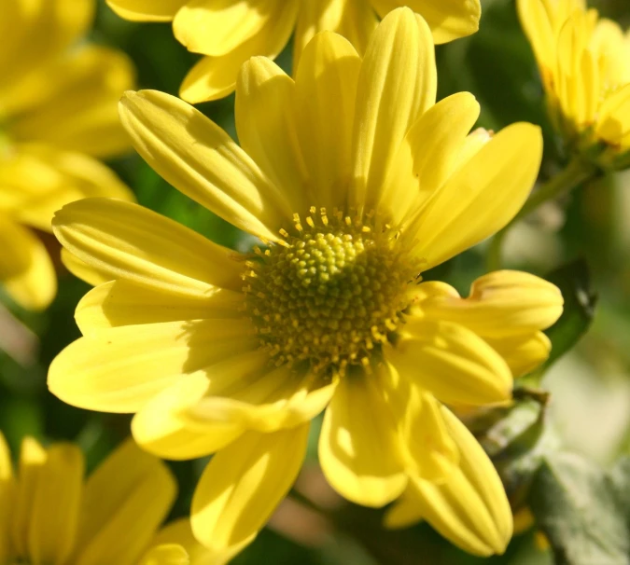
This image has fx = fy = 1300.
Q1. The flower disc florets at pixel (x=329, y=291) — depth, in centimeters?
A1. about 12.7 cm

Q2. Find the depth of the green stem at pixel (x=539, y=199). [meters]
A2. about 0.135 m

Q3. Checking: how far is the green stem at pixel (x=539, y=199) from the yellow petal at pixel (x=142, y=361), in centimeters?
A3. about 4.5 cm

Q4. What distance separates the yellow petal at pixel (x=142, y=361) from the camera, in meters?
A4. about 0.122 m

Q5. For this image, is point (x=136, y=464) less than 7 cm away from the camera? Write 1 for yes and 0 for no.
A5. 0

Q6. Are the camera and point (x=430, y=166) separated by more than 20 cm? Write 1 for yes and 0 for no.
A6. 0

